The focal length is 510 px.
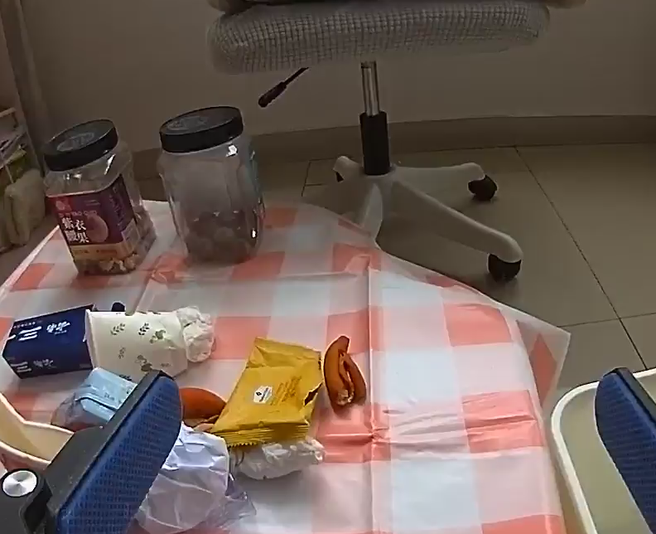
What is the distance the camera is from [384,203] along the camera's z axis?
950 millimetres

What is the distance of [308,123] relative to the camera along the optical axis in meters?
1.424

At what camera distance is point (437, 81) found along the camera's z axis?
4.334 ft

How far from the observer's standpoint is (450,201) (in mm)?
1154

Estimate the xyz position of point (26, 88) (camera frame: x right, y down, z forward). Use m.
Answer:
(-0.916, -0.505, 1.266)

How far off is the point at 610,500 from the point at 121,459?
50.6 cm

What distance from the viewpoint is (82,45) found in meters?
1.271

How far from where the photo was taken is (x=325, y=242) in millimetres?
590

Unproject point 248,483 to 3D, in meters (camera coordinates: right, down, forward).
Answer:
(-0.061, 0.156, 0.344)

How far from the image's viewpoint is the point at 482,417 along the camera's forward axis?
1.193ft

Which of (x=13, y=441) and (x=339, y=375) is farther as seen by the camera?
(x=339, y=375)

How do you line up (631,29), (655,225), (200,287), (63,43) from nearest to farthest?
(200,287) → (655,225) → (631,29) → (63,43)

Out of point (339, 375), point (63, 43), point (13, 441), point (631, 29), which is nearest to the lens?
point (13, 441)

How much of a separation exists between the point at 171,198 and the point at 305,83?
92.6cm

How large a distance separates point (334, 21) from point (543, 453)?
0.503 meters

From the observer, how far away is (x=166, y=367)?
1.385 ft

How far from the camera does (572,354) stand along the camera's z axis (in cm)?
73.0

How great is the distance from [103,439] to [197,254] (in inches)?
20.11

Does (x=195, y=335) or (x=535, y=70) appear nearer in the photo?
(x=195, y=335)

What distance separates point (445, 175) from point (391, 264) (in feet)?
1.919

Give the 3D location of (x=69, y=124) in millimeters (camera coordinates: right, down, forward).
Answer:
(-826, -426, 1418)

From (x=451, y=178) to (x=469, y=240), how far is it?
0.245 metres

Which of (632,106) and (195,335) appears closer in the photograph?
(195,335)
